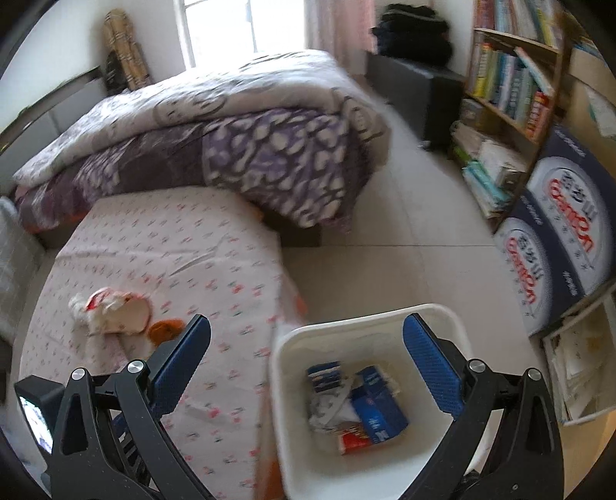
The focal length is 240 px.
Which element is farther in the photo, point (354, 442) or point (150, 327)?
point (354, 442)

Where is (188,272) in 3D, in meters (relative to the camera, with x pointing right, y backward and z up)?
(-0.167, -0.302, -0.029)

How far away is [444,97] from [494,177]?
0.428 meters

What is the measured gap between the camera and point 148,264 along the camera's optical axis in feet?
1.016

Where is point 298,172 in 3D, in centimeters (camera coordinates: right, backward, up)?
(-1.6, -39.6, 13.8)

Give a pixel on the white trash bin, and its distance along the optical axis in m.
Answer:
[370, 385], 0.369 m

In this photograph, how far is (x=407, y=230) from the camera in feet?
2.221

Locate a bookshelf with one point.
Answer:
[512, 89]

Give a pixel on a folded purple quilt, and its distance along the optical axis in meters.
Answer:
(231, 146), 0.402 meters

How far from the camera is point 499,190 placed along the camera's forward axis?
565mm

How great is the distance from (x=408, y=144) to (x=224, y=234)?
1.041 m

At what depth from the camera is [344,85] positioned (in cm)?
43.2

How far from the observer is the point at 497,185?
0.561 meters

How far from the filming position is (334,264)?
618mm

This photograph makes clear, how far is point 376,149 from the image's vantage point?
48.3 centimetres

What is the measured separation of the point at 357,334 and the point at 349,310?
0.276 m

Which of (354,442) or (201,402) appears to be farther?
(354,442)

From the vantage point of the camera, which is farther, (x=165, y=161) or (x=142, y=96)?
(x=142, y=96)

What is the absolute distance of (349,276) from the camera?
1.949 feet

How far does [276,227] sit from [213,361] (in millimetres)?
420
